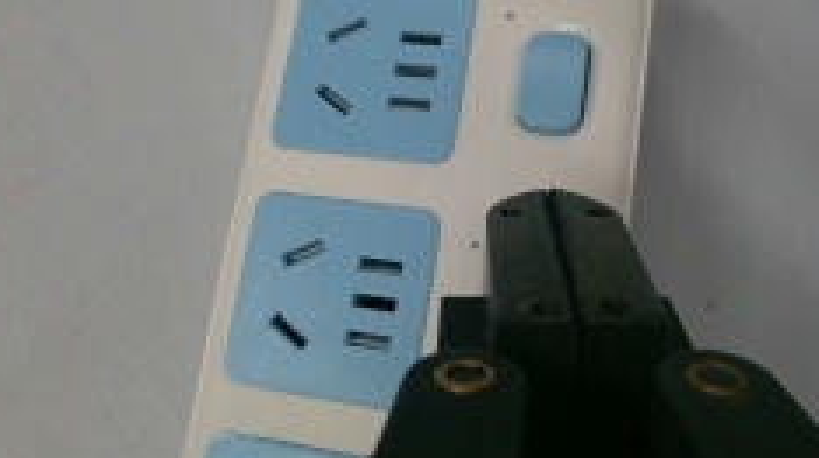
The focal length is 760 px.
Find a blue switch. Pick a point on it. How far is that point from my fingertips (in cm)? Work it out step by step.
Where the fingertips would meet: pixel (528, 239), depth ≈ 11.2 cm
Blue switch: pixel (554, 82), depth ≈ 13.2 cm
Ahead = object depth - fingertip depth = 13.2 - 11.2 = 2.0 cm
Right of the fingertips ≈ 0.6 cm
Down from the fingertips ≈ -2.6 cm
Total distance = √(ahead² + right² + down²) = √(2.0² + 0.6² + (-2.6)²) = 3.3 cm
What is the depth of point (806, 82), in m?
0.154
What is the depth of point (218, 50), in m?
0.179
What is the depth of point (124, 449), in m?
0.162
